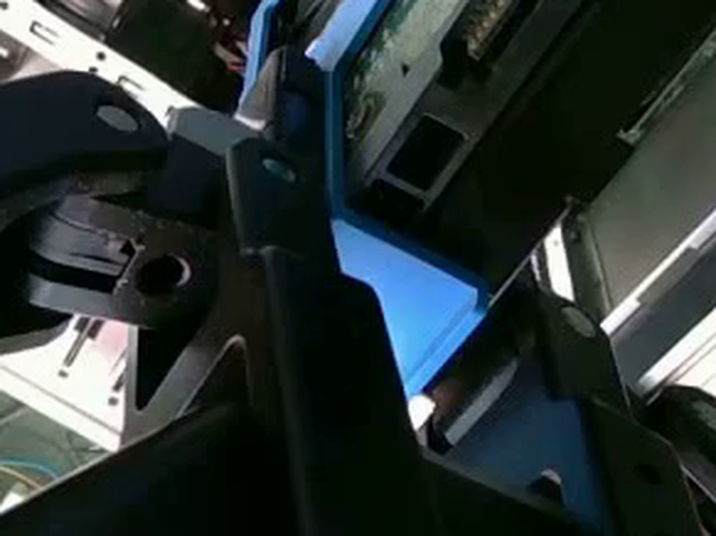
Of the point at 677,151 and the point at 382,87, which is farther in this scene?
the point at 677,151

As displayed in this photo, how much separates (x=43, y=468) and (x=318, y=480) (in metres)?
1.934

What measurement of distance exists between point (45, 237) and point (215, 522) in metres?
0.042

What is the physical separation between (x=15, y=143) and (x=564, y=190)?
71 millimetres

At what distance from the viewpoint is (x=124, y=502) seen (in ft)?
0.240

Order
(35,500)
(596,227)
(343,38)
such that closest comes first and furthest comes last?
1. (35,500)
2. (343,38)
3. (596,227)

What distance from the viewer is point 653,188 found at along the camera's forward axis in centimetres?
46.9

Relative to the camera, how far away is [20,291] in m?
0.104

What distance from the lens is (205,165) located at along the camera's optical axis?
11.8 cm

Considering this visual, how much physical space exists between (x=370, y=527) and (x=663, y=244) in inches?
14.01

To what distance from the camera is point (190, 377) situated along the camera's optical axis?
0.103 meters

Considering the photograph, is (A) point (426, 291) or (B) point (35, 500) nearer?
(B) point (35, 500)

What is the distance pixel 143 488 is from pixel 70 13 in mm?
322

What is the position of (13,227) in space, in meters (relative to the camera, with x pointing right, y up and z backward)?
(-0.037, 0.004, -0.101)

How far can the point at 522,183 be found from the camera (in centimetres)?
13.1

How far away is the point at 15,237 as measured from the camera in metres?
0.102

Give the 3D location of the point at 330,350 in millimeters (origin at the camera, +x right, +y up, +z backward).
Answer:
(-3, -8, -91)

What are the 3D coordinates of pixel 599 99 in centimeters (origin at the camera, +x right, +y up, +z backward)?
(3.0, 2.1, -12.5)

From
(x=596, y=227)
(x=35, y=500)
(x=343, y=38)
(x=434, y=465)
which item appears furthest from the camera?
(x=596, y=227)

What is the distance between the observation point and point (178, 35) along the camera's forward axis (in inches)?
16.64

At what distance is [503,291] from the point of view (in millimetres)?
138

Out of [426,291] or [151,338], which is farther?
[426,291]

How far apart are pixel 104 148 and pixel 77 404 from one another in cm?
61.9
